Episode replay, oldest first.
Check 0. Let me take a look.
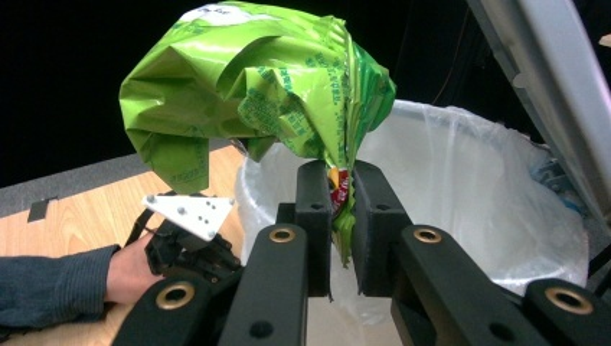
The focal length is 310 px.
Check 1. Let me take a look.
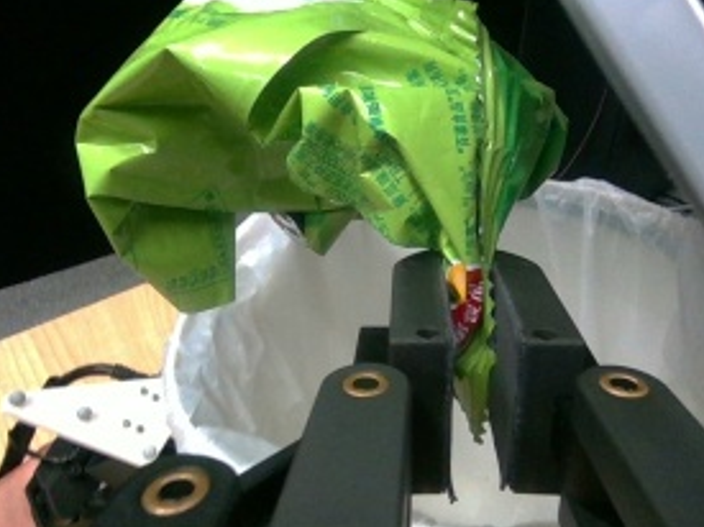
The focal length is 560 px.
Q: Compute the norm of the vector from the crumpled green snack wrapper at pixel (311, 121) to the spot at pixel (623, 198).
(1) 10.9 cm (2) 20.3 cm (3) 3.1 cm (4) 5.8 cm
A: 2
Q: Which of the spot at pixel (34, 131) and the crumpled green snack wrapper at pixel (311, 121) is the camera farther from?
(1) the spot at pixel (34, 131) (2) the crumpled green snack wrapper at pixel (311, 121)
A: 1
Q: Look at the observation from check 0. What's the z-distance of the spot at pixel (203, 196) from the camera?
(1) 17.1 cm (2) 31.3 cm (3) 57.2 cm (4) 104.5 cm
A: 2
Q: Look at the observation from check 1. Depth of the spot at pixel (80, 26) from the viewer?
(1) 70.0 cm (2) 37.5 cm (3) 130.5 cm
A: 3
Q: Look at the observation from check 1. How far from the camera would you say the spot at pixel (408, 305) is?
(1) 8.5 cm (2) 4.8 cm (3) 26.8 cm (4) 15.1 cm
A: 1
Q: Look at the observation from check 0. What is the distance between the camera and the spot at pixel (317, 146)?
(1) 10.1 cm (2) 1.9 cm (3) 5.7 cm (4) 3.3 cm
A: 1
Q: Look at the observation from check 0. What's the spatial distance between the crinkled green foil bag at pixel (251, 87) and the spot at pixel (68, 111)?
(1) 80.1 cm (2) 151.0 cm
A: 2
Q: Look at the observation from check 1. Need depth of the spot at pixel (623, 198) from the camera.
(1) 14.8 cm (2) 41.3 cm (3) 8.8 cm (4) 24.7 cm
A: 4
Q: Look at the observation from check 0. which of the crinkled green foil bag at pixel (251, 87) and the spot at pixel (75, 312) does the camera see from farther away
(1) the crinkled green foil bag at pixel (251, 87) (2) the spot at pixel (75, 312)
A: 2
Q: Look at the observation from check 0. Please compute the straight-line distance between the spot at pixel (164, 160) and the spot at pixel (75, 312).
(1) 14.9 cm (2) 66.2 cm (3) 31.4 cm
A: 3
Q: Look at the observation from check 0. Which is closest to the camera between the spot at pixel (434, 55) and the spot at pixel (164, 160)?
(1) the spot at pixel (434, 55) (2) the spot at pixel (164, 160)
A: 2
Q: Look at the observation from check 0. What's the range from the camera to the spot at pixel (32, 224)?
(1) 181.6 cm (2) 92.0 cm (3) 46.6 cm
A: 3
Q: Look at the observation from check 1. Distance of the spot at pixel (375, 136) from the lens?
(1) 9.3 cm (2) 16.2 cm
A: 1
